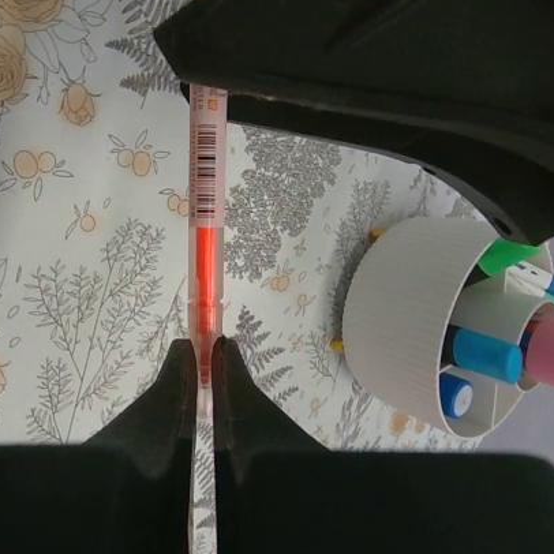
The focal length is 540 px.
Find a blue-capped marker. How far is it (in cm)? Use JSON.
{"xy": [455, 392], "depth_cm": 34.8}
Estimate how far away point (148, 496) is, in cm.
4.5
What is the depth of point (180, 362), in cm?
11.9
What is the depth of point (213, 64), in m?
0.111
